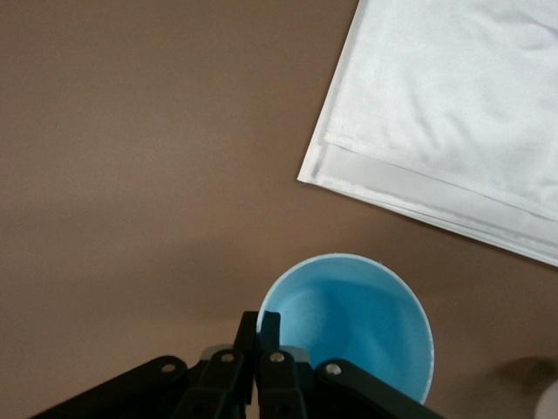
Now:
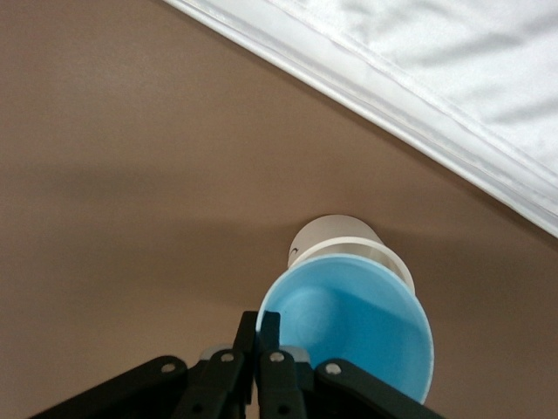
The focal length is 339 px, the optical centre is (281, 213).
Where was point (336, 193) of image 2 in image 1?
[544, 333]
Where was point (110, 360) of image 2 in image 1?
out of view
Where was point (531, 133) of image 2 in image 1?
out of view
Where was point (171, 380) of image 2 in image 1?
on the gripper
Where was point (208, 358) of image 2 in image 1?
on the gripper
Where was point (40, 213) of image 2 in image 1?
hidden
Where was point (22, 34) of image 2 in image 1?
[246, 250]
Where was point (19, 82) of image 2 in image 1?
[244, 289]
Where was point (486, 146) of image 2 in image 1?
out of view
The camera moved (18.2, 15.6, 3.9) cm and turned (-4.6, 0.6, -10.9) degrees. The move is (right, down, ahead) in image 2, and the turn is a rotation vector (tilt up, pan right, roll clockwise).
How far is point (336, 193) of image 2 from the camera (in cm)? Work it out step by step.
Same point in image 1: (544, 333)
Lens distortion: small
Without the rotation = (544, 333) rotated by (4.6, -0.6, 10.9) degrees = (507, 347)
Parallax in x = 507 − 336 = 171 px
Pixels from centre = 507 − 281 = 226 px
Depth = (focal length × move right − pixels from centre × move ahead) / parallax = (339 × 18.2 − 226 × 3.9) / 171 = (6169.8 − 881.4) / 171 = 5288.4 / 171 = 30.9 cm
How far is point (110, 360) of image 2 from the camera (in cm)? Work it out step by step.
Same point in image 1: out of view, so can't triangulate
Depth by eye ≈ 35.8 cm
